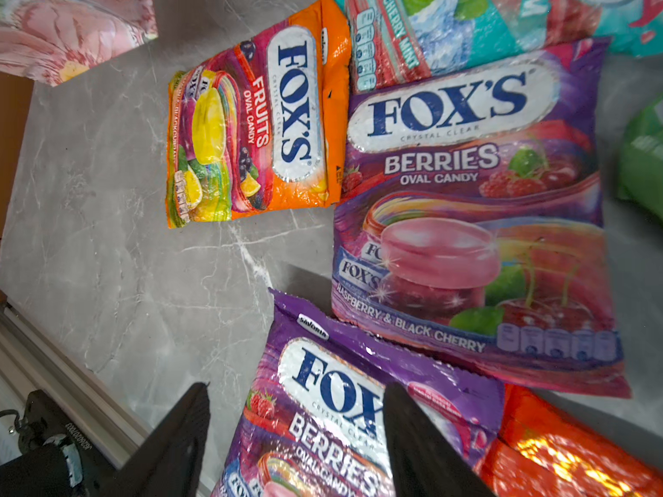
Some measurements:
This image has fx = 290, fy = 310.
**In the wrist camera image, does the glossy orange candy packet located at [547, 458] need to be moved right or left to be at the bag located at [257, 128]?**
left

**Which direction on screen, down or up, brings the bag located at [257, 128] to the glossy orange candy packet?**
down

